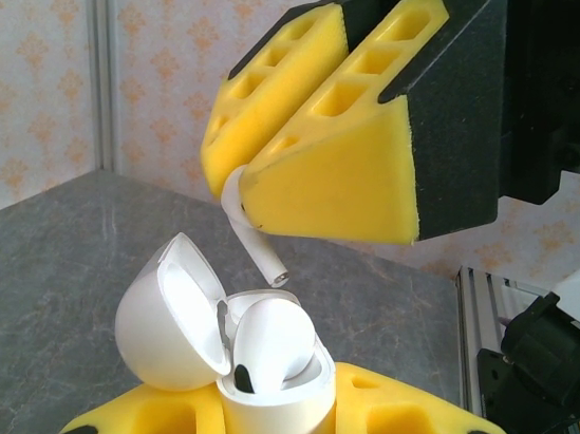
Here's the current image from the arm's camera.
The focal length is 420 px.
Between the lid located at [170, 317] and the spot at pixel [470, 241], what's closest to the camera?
Pretty sure it's the lid located at [170, 317].

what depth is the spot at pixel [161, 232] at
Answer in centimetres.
Estimated at 66.0 centimetres.

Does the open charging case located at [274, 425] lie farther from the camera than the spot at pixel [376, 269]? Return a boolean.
false

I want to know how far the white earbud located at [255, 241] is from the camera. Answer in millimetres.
It's roughly 102 millimetres from the lens.

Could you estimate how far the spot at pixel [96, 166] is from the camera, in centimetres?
Roughly 85.3 centimetres.

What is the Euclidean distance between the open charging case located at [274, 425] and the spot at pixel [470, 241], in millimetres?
That's roughly 708 millimetres.

